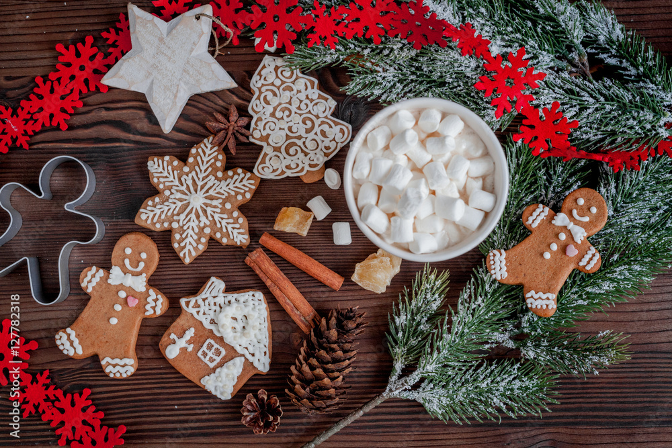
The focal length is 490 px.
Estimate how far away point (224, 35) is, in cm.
33.9
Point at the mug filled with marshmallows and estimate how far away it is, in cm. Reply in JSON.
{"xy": [425, 180], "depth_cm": 29.3}
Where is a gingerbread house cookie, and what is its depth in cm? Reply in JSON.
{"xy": [220, 338], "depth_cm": 34.2}
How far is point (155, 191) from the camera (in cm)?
34.9
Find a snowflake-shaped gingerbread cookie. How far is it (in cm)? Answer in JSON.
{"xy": [198, 200], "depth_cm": 34.1}
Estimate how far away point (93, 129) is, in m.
0.35
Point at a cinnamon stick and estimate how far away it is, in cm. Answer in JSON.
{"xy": [302, 261], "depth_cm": 33.7}
